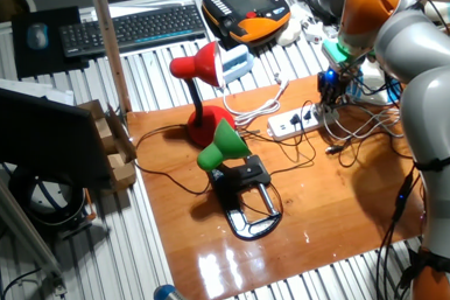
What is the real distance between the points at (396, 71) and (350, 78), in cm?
33.2
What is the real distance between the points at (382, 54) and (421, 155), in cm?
26.5
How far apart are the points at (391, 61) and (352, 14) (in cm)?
21.9
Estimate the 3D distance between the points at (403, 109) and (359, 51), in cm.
40.9
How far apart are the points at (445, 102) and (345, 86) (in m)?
0.539
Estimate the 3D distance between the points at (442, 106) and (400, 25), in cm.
25.0
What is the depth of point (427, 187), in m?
1.005
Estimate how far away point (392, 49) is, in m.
1.083
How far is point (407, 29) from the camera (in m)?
1.070
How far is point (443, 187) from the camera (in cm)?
96.4
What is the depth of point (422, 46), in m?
1.050
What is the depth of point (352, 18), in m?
1.250
